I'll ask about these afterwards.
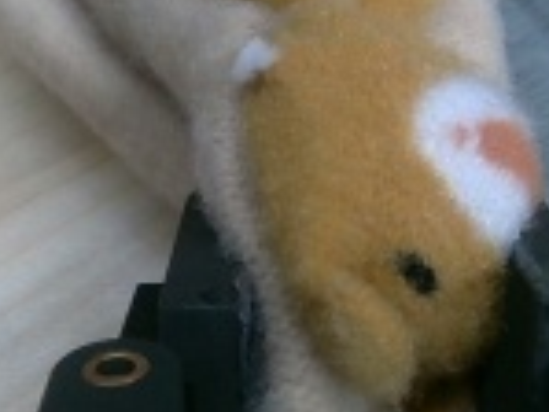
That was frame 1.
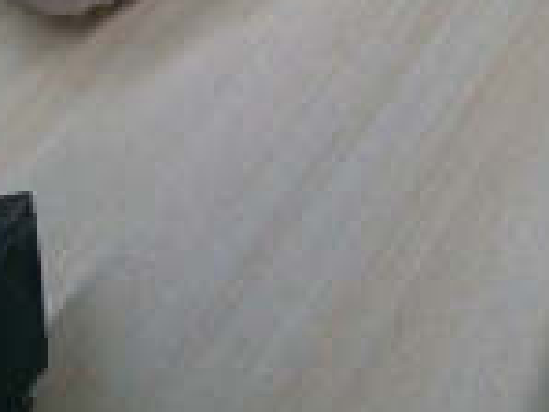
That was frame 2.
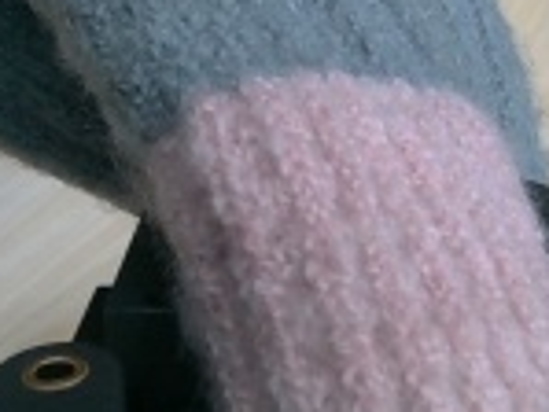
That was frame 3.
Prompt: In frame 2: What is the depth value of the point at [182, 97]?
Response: Seen from the camera, the point at [182, 97] lies at a depth of 12.2cm.

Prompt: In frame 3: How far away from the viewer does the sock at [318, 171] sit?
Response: The sock at [318, 171] lies at roughly 7.3cm from the camera.

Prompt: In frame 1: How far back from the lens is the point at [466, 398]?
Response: The camera is separated from the point at [466, 398] by 8.7cm.

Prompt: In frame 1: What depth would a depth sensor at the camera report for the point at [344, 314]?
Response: The point at [344, 314] appears at a camera distance of 8.0cm.

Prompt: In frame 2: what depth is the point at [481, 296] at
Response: From the look of it, the point at [481, 296] is 10.7cm from the camera.

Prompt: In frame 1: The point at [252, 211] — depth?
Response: The distance from the camera to the point at [252, 211] is 8.6cm.

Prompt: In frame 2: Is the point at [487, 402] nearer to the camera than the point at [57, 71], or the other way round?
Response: Looking at the point at [57, 71] and the point at [487, 402], what sits nearer the lens is the point at [487, 402].

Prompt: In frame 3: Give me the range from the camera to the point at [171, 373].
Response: From where the picture was taken, the point at [171, 373] is about 7.6cm away.

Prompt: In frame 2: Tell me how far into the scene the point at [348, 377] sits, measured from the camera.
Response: Looking through the camera, the point at [348, 377] is about 10.2cm away.

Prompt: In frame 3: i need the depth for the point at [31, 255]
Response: From the lens, the point at [31, 255] is about 23.8cm away.

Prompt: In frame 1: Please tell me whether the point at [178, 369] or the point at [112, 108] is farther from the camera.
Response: As for the point at [178, 369] and the point at [112, 108], the farther away is the point at [112, 108].

